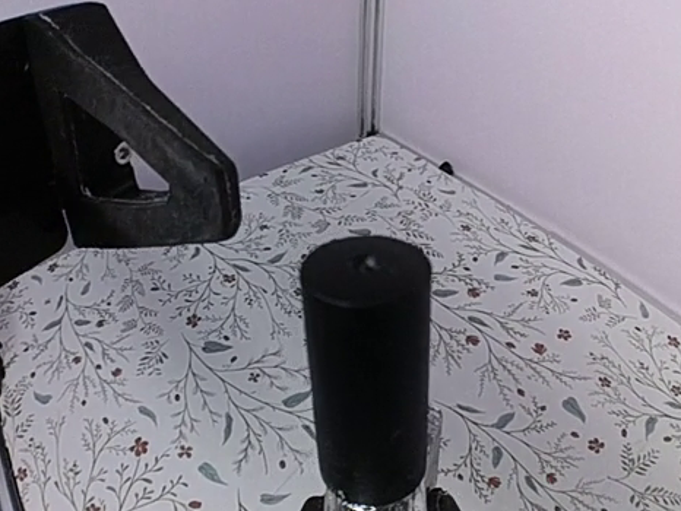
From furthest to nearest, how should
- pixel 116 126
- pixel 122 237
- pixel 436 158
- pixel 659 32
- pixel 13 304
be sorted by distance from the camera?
pixel 436 158 → pixel 13 304 → pixel 659 32 → pixel 122 237 → pixel 116 126

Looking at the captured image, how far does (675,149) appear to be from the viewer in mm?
470

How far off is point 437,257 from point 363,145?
318 millimetres

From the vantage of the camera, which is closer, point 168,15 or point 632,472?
point 632,472

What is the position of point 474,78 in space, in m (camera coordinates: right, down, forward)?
(0.195, -0.264, 0.688)

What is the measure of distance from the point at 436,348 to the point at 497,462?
0.140 meters

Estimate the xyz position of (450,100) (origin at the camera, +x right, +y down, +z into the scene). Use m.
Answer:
(0.171, -0.245, 0.743)

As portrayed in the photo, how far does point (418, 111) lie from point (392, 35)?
141mm

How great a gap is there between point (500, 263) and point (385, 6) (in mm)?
484

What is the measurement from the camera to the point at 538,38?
568 millimetres

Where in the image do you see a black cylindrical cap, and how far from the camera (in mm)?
(368, 354), 51 mm

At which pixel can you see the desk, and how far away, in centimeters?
(605,397), 44.0 centimeters

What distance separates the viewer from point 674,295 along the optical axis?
0.533 meters

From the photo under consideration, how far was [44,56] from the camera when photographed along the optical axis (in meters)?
0.102

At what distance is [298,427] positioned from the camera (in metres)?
0.433

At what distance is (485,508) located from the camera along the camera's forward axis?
363mm

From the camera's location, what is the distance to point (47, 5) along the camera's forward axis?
495 millimetres

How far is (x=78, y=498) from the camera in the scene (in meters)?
0.366

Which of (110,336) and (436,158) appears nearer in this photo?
(110,336)
